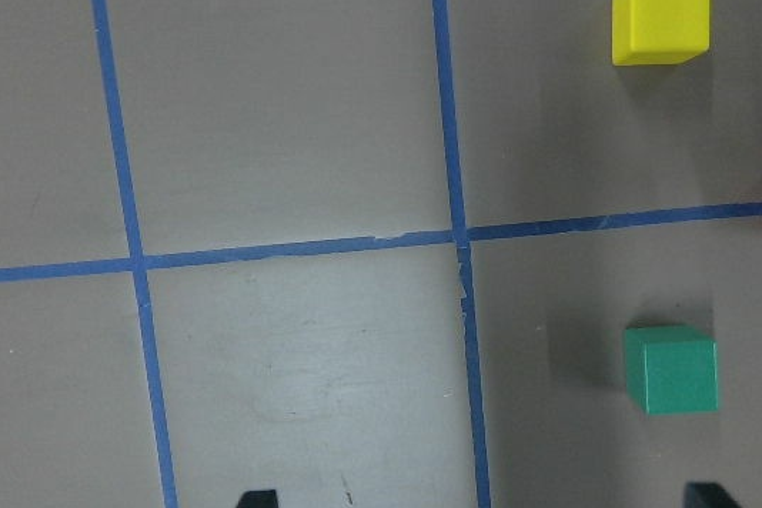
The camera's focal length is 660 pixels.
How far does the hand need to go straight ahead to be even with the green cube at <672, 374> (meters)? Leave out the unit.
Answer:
0.282
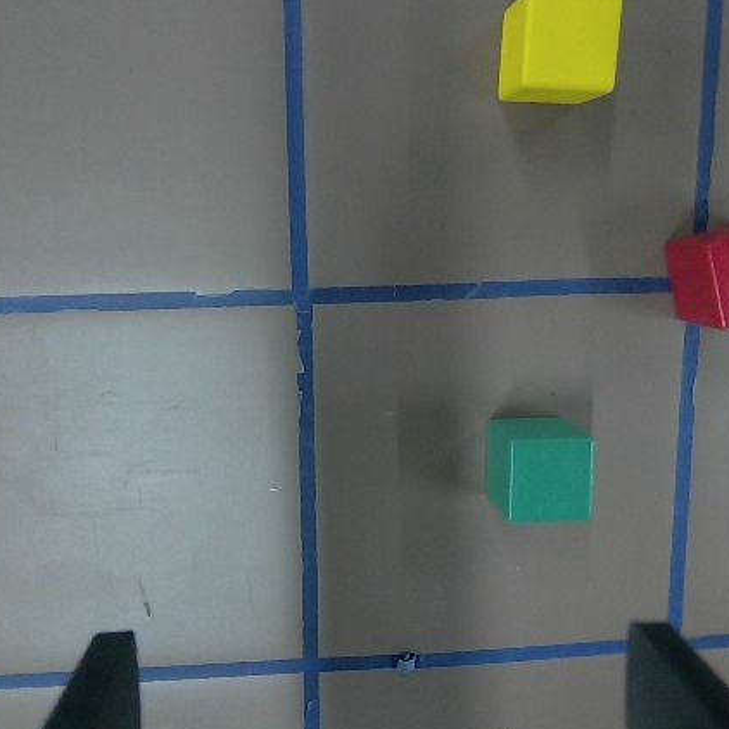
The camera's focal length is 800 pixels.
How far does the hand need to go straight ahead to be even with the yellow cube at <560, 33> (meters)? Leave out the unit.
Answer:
0.277
